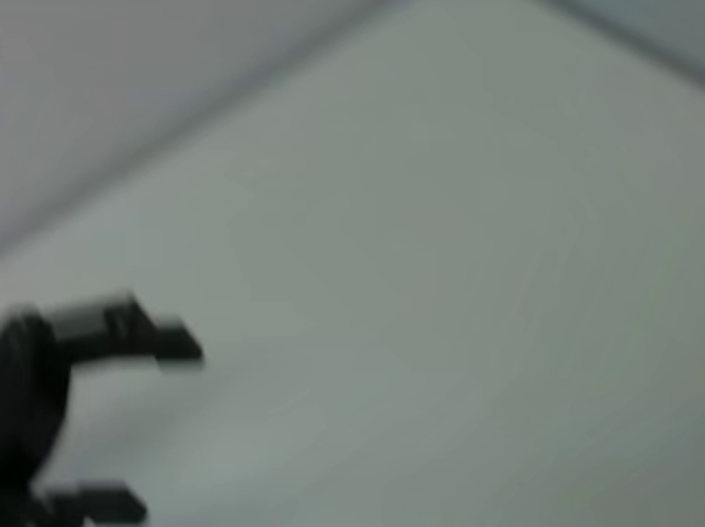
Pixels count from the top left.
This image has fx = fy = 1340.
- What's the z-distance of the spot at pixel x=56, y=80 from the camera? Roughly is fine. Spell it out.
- eighty-four centimetres
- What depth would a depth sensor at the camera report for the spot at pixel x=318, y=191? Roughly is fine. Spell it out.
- seventy-six centimetres
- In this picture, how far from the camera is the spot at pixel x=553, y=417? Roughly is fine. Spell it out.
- fifty-seven centimetres
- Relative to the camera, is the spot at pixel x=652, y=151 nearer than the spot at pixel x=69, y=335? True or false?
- false
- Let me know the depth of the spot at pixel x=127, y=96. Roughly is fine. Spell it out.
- eighty-six centimetres
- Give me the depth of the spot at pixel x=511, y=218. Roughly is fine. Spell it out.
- sixty-seven centimetres
